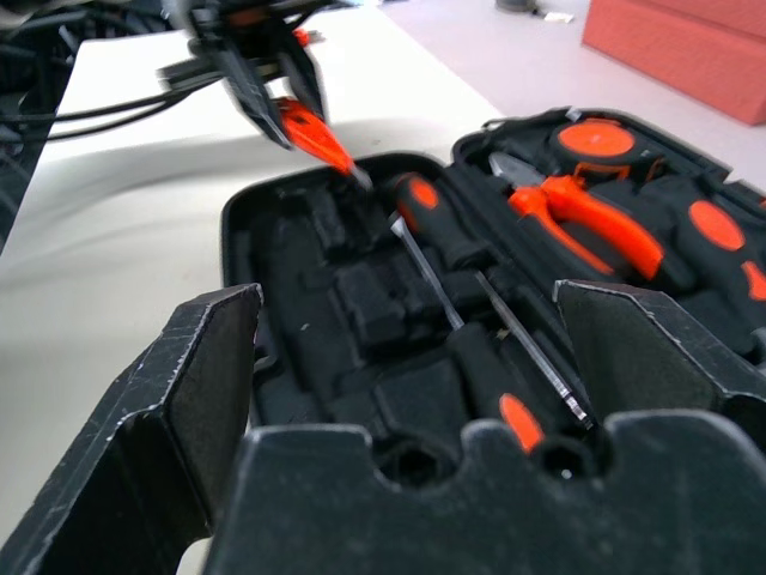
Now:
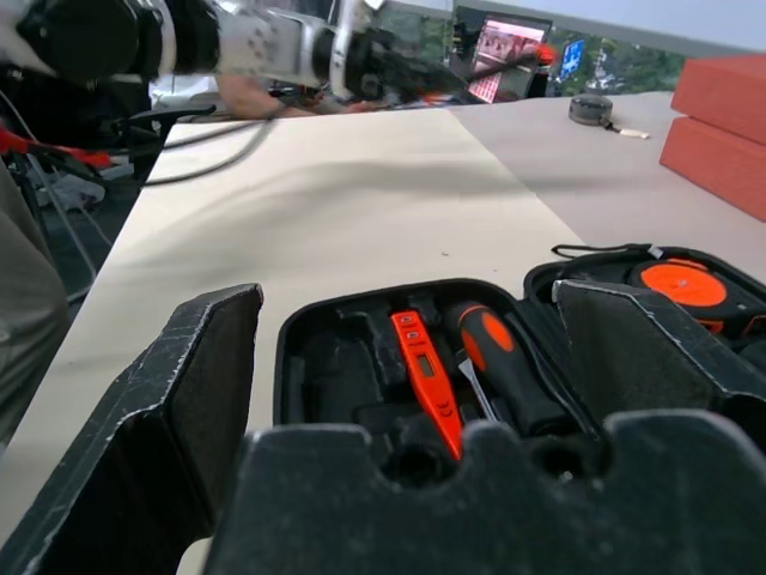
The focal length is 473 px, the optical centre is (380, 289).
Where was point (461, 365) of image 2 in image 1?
[394, 226]
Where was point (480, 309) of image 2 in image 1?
[412, 177]
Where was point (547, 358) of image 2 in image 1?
[474, 210]
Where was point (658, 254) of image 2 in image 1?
[576, 116]
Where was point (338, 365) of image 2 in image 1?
[283, 242]
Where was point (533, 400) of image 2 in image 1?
[461, 243]
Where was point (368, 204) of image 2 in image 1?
hidden
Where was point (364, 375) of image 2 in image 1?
[308, 247]
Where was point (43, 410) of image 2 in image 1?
out of view
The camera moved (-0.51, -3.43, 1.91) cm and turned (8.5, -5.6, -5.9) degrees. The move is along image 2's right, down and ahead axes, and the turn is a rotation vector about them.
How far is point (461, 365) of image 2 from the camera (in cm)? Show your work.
Same point in image 1: (394, 226)
Lens distortion: small
Without the rotation = (394, 226) rotated by (-8.5, 5.6, 5.9) degrees = (443, 300)
Shift in y = 300 - 365 = -65 px
Pixels from centre = 300 - 289 = 11 px
Depth = (focal length * move down - pixels from centre * move ahead) / shift = (473 * (-3.43) - 11 * 1.91) / (-65) = (-1622.39 - 21.01) / (-65) = -1643.4 / (-65) = 25.3 cm
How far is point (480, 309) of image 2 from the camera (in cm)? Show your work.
Same point in image 1: (412, 177)
Lens distortion: small
Without the rotation = (412, 177) rotated by (-8.5, 5.6, 5.9) degrees = (465, 254)
Shift in y = 254 - 309 = -55 px
Pixels from centre = 254 - 289 = -35 px
Depth = (focal length * move down - pixels from centre * move ahead) / shift = (473 * (-3.43) - (-35) * 1.91) / (-55) = (-1622.39 - (-66.85)) / (-55) = -1555.54 / (-55) = 28.3 cm
